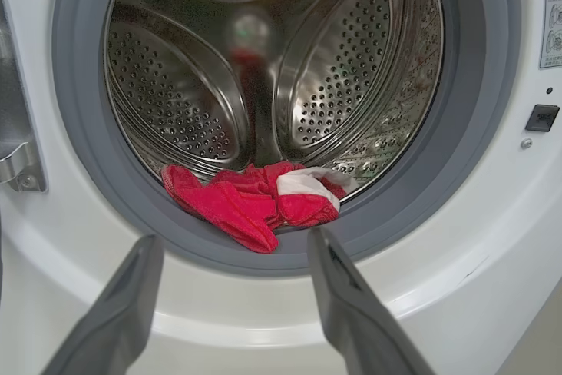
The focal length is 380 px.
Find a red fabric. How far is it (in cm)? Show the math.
Pixel: (236, 203)
Endpoints: (185, 210), (332, 205)
Apparent size = √((332 − 185)² + (210 − 205)²) = 147 px
Actual size ≈ 14.7 cm
Distance from the camera = focal length × actual size ÷ apparent size = 380 × 14.7 ÷ 147 = 38.0 cm
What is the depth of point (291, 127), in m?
0.644
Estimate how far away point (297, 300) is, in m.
0.367
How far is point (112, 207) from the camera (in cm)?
30.1
